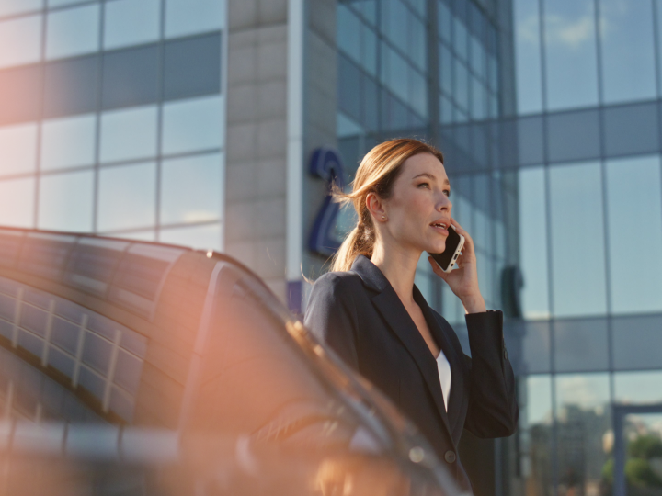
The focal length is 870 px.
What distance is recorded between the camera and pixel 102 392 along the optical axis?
1157 millimetres

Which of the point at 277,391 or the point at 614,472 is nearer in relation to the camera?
the point at 277,391

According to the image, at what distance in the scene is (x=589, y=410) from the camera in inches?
672

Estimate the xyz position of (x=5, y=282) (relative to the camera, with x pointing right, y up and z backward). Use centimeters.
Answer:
(-48, -5, -131)

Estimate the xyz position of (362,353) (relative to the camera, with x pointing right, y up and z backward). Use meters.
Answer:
(0.08, -0.27, -2.25)

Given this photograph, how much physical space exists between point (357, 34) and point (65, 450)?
1577 cm

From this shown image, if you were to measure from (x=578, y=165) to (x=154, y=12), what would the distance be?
882 centimetres

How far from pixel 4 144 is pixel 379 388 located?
15.9 m

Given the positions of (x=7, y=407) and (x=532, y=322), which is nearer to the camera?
(x=7, y=407)

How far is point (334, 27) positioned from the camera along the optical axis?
15464mm

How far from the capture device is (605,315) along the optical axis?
17.0 metres

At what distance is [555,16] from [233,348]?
18541 millimetres

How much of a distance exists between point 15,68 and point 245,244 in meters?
6.30

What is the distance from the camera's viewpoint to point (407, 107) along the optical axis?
18.0 metres

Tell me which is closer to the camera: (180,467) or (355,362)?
(180,467)

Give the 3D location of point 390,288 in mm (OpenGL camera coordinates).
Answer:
(163, -112, -2397)

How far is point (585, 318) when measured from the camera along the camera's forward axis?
17.2 metres

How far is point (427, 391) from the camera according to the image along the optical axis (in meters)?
2.24

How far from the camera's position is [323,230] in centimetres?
1409

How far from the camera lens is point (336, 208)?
14401mm

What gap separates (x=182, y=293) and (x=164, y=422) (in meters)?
0.20

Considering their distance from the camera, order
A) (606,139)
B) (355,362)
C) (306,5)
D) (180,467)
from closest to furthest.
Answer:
1. (180,467)
2. (355,362)
3. (306,5)
4. (606,139)

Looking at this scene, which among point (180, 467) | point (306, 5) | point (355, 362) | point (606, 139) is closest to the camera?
point (180, 467)
